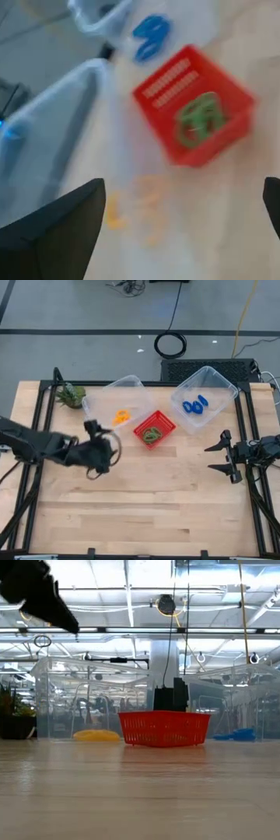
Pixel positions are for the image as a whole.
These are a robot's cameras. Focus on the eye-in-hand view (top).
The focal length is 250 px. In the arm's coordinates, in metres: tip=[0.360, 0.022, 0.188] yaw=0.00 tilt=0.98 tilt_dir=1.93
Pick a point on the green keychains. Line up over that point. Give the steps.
Green keychains: pixel (200, 123)
Going straight down, the gripper lands at: (257, 246)
Offset right in the picture ≈ -0.042 m
Offset up in the picture ≈ 0.155 m
Picture right, in the arm's axes = (cos(yaw), sin(yaw)) = (cos(0.00), sin(0.00)) = (1.000, 0.000)
Picture up, in the arm's axes = (-sin(yaw), cos(yaw)) = (0.000, 1.000)
Move = offset right × picture right + offset up × picture up = -0.042 × (1.000, 0.000) + 0.155 × (0.000, 1.000) = (-0.042, 0.155) m
New position = tip + move = (0.360, 0.022) + (-0.042, 0.155) = (0.318, 0.177) m
Distance to move = √((-0.042)² + 0.155²) = 0.161 m
Lined up before moving (within 0.02 m)? 0.161 ≥ 0.02, so no
